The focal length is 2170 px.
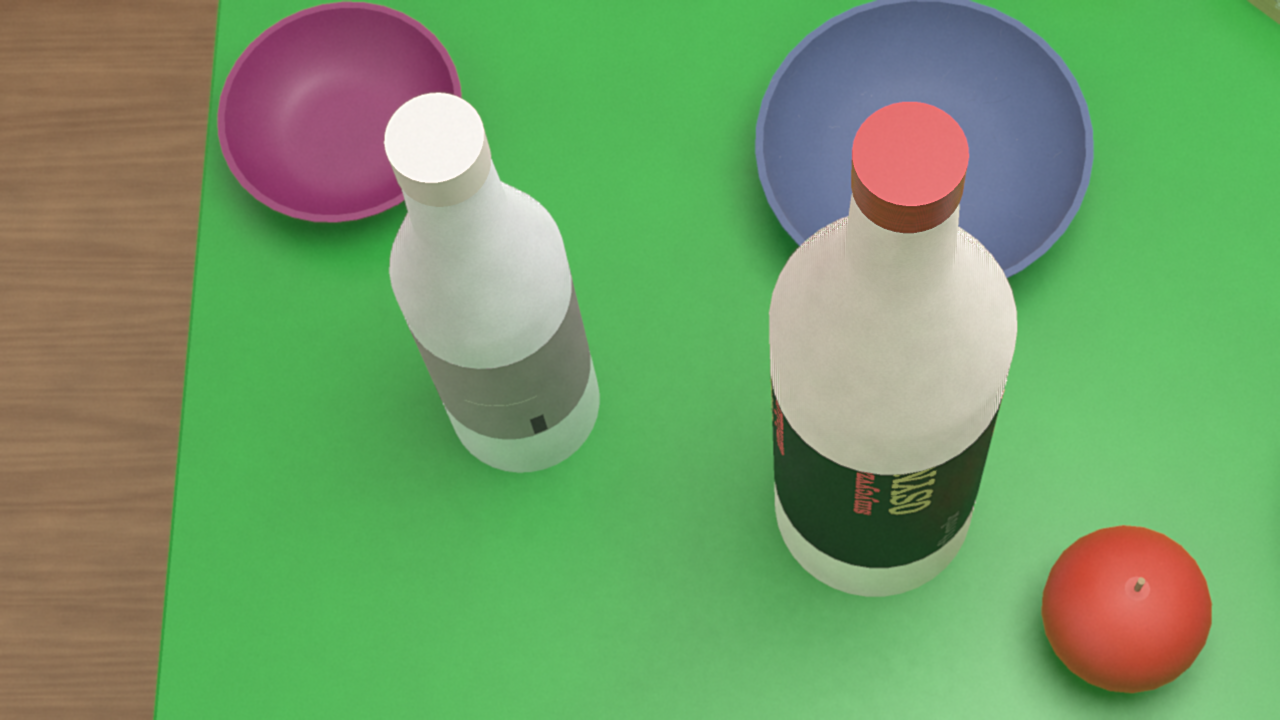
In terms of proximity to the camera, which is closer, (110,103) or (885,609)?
(885,609)

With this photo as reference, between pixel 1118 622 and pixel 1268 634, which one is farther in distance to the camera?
pixel 1268 634

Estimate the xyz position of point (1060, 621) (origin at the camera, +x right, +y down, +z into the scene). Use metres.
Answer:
(0.151, 0.094, 0.777)

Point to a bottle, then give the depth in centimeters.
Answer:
(487, 293), 70.9 centimeters

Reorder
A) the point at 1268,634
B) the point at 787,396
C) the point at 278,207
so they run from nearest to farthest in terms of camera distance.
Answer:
the point at 787,396 < the point at 1268,634 < the point at 278,207

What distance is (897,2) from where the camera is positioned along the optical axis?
881mm

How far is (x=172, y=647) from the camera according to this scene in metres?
0.84

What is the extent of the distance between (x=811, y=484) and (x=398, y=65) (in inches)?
11.63

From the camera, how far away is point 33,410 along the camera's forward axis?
71.95 inches

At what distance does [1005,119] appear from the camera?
2.915 ft

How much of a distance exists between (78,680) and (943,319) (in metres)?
1.27

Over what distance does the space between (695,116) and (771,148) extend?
4.9 cm

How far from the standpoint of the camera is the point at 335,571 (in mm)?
846

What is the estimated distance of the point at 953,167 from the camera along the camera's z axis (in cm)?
55.9

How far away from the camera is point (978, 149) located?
88.8 centimetres

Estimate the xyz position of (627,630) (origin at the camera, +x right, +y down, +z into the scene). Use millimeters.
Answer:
(-5, 103, 829)

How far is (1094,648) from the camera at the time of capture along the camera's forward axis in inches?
30.25

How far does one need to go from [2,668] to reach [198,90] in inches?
21.02
